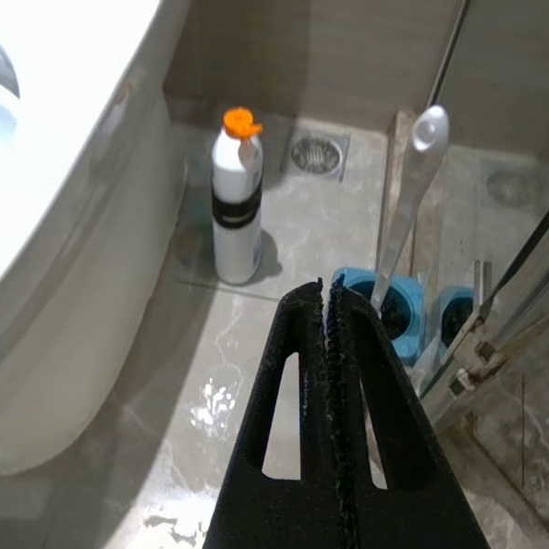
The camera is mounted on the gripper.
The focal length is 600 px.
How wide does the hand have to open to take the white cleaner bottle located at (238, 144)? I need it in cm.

Approximately 5.8 cm.

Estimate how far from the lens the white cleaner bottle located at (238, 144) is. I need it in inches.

Approximately 25.1 in.

